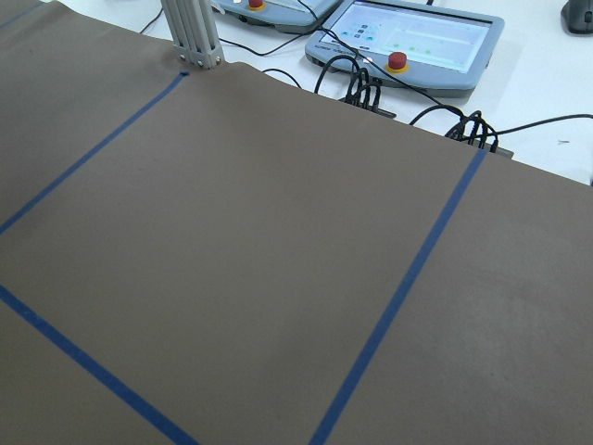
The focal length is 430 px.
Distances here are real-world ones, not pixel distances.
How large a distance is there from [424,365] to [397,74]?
488 millimetres

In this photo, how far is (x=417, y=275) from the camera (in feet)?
1.279

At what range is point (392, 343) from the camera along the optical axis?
355mm

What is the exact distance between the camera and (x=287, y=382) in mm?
342

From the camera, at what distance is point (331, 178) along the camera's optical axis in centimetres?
46.9

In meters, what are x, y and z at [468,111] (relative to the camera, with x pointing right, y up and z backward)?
(0.262, 0.168, -0.657)

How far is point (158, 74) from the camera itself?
2.001ft

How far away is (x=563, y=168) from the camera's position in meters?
0.582

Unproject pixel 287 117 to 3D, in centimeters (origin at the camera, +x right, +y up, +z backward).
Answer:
(-1.2, 13.0, -53.5)

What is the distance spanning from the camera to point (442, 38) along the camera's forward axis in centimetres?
73.6

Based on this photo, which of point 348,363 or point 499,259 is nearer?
point 348,363

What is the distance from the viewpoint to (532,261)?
1.279 feet

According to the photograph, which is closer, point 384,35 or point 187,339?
point 187,339

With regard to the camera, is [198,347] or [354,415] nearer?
[354,415]

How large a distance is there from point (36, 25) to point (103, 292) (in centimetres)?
57.4

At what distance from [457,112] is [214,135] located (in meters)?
0.320

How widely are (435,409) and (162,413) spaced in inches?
8.24
